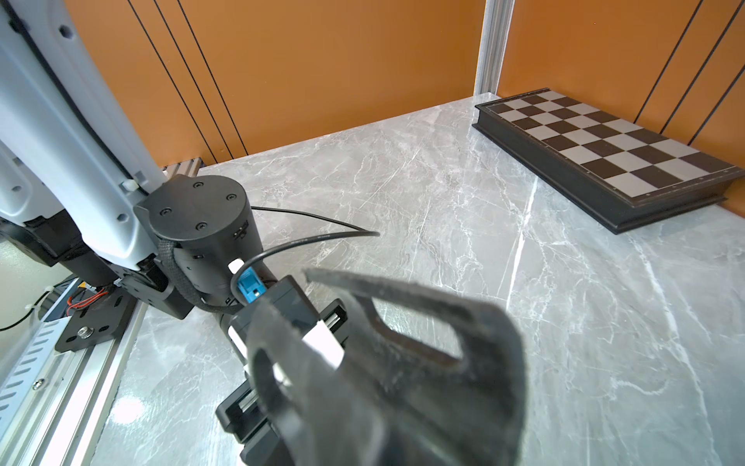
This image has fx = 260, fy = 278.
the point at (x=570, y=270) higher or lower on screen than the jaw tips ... Higher.
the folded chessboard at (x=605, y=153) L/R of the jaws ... Right.
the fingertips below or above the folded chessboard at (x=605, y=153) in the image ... Below.
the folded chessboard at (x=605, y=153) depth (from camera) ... 35.3 cm.
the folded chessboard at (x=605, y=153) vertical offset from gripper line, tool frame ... Up: 1.4 cm.
